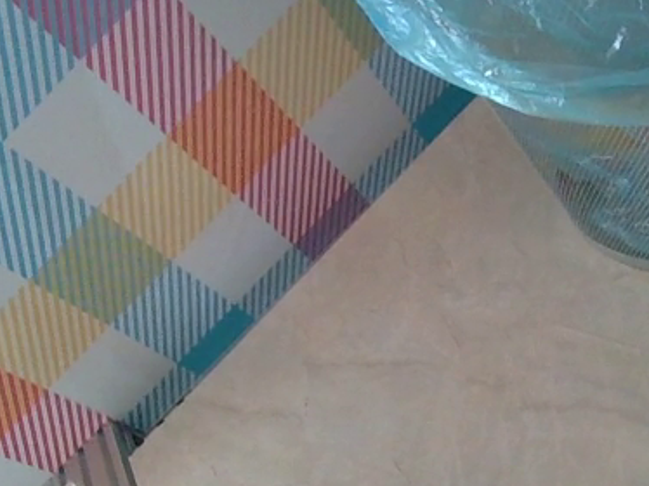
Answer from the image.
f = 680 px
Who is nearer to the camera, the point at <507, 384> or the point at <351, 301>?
the point at <507, 384>
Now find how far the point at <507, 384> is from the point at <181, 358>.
0.386 metres
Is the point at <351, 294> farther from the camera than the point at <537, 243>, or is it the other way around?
the point at <351, 294>
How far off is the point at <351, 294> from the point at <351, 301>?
0.008 metres
